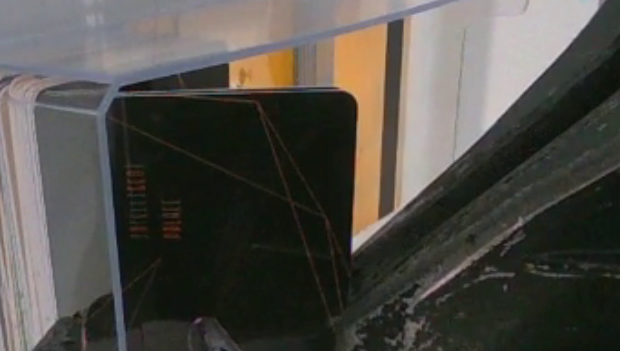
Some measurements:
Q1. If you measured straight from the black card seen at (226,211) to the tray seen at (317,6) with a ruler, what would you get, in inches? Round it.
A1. 6 inches.

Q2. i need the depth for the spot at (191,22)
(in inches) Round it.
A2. 9 inches.

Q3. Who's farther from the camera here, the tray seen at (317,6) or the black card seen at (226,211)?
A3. The tray.

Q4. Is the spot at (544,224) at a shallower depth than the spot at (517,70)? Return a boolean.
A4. True

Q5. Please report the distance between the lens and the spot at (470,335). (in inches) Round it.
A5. 5 inches.

